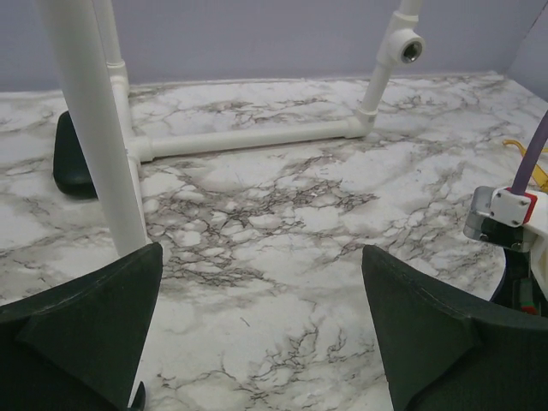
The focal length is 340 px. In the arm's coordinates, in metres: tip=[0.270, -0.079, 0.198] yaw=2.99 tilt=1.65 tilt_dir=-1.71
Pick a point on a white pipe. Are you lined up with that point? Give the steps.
White pipe: at (69, 20)
Where the gripper would land if lowered vertically: (242, 385)
Gap right in the picture ≈ -0.097 m
Gap up in the picture ≈ 0.079 m
Picture right, in the arm's axes = (cos(yaw), sin(yaw)) = (cos(2.99), sin(2.99)) = (-0.989, 0.151)
Picture up, in the arm's axes = (-sin(yaw), cos(yaw)) = (-0.151, -0.989)
Move = gap right × picture right + gap up × picture up = -0.097 × (-0.989, 0.151) + 0.079 × (-0.151, -0.989) = (0.084, -0.093) m
Target = tip + move = (0.270, -0.079) + (0.084, -0.093) = (0.354, -0.172) m
Length of the move = √(0.084² + (-0.093)²) = 0.125 m
Lined up (within 0.02 m)? 0.125 ≥ 0.02, so no
